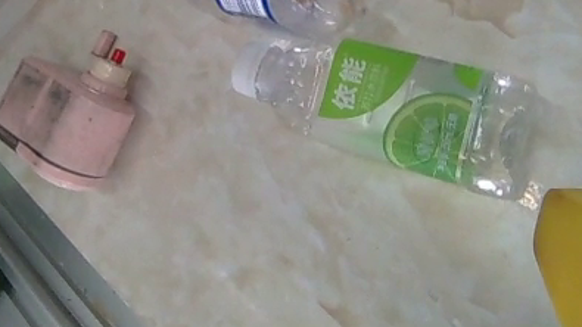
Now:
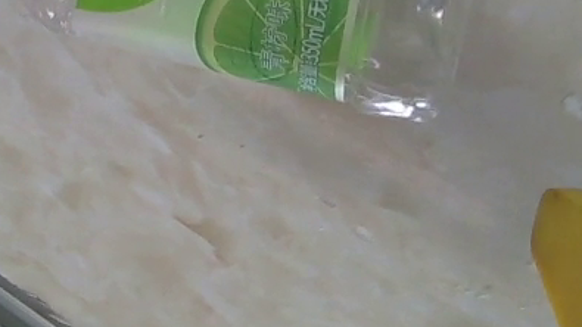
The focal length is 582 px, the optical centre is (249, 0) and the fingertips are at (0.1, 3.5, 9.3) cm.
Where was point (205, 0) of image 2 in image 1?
[392, 115]
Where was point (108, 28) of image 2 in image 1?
[331, 130]
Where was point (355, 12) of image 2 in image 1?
[470, 128]
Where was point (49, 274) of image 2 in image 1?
out of view
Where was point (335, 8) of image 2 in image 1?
[460, 124]
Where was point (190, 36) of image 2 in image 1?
[381, 134]
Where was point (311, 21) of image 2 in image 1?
[447, 129]
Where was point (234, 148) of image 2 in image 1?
[371, 249]
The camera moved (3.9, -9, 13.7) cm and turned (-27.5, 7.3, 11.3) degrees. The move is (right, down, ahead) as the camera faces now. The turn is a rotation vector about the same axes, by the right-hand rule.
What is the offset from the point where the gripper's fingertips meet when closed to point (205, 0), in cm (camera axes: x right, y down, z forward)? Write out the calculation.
Match in image 1: (392, 115)
Lens distortion: small
With the camera's turn undone = (392, 115) rotated by (27.5, -7.3, -11.3) degrees = (309, -192)
Parallax in y = -192 - 0 = -192 px
Pixels from centre = -192 - 0 = -192 px
Depth = (focal length × move down - pixels from centre × move ahead) / parallax = (582 × (-9) - (-192) × 13.7) / (-192) = (-5238 - (-2630.4)) / (-192) = -2607.6 / (-192) = 13.6 cm
Right of the camera = (x - centre x) × depth / focal length = (205 - 249) × 13.6 / 582 = -1.0 cm
Down from the camera = (y - centre y) × depth / focal length = (0 - 0) × 13.6 / 582 = 0.0 cm
Offset = (right, down, depth) - fingertips = (-1.0, 0.0, 13.6) - (0.1, 3.5, 9.3) = (-1.1, -3.5, 4.3) cm
If I closed now, would that point be between the fingertips? no
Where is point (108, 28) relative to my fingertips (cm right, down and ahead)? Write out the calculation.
Match in image 1: (331, 130)
Lens distortion: small
With the camera's turn undone = (331, 130) rotated by (27.5, -7.3, -11.3) degrees = (252, -165)
Parallax in y = -165 - 28 = -193 px
Pixels from centre = -165 - 0 = -165 px
Depth = (focal length × move down - pixels from centre × move ahead) / parallax = (582 × (-9) - (-165) × 13.7) / (-193) = (-5238 - (-2260.5)) / (-193) = -2977.5 / (-193) = 15.4 cm
Right of the camera = (x - centre x) × depth / focal length = (108 - 249) × 15.4 / 582 = -3.7 cm
Down from the camera = (y - centre y) × depth / focal length = (28 - 0) × 15.4 / 582 = 0.7 cm
Offset = (right, down, depth) - fingertips = (-3.7, 0.7, 15.4) - (0.1, 3.5, 9.3) = (-3.8, -2.8, 6.1) cm
If I closed now, would that point be between the fingertips? no
